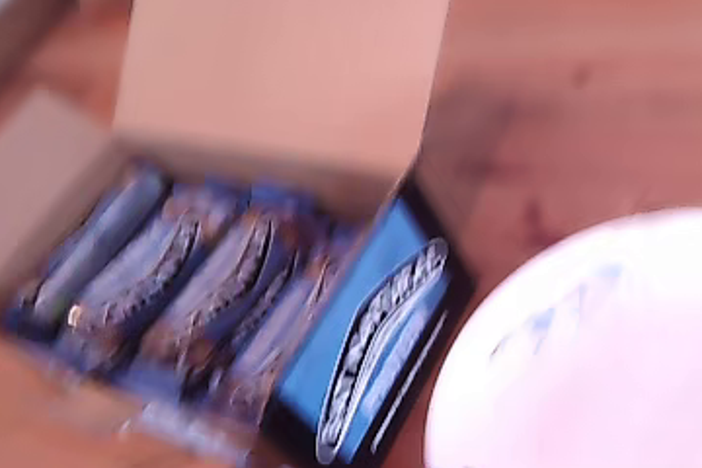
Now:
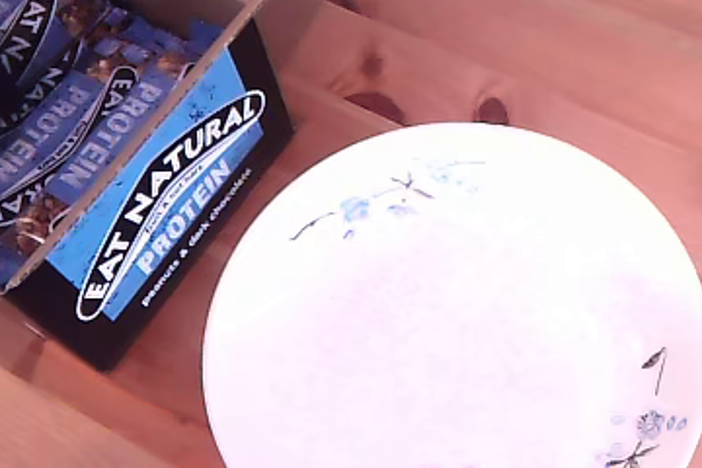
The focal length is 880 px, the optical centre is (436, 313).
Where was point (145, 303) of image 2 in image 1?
[372, 449]
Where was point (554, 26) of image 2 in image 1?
[689, 141]
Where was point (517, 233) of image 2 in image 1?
[697, 309]
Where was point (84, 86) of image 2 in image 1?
[304, 280]
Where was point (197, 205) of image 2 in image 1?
[403, 352]
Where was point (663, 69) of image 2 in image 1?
out of view
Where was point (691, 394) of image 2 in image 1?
out of view
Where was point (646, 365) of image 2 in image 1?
out of view
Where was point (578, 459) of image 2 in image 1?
out of view
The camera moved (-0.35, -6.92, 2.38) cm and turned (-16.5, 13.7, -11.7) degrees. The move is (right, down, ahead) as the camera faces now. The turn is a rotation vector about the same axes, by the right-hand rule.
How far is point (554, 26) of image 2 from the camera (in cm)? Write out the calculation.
In image 1: (689, 141)
Lens distortion: small
Without the rotation = (689, 141) rotated by (16.5, -13.7, 11.7) degrees = (543, -92)
Parallax in y = -92 - 26 = -118 px
Pixels from centre = -92 - 313 = -405 px
Depth = (focal length * move down - pixels from centre * move ahead) / parallax = (880 * (-6.92) - (-405) * 2.38) / (-118) = (-6089.6 - (-963.9)) / (-118) = -5125.7 / (-118) = 43.4 cm
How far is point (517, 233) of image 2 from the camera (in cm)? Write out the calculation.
In image 1: (697, 309)
Lens distortion: small
Without the rotation = (697, 309) rotated by (16.5, -13.7, 11.7) degrees = (506, 87)
Parallax in y = 87 - 233 = -146 px
Pixels from centre = 87 - 313 = -226 px
Depth = (focal length * move down - pixels from centre * move ahead) / parallax = (880 * (-6.92) - (-226) * 2.38) / (-146) = (-6089.6 - (-537.88)) / (-146) = -5551.72 / (-146) = 38.0 cm
